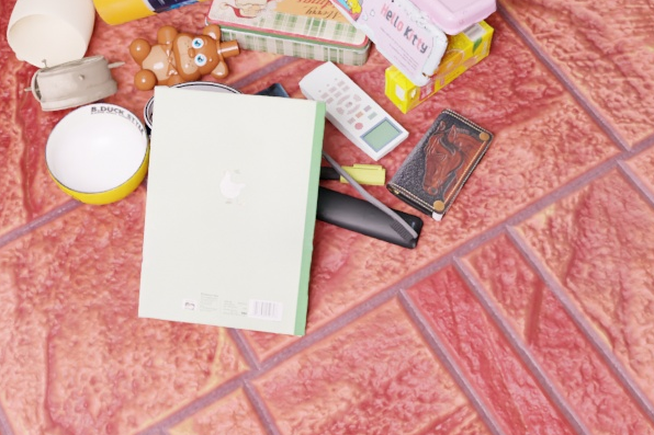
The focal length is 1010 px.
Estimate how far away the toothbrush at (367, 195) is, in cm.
111.8
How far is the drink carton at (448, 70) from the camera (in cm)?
119.0
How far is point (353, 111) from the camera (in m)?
1.173
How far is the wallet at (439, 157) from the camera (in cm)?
114.5
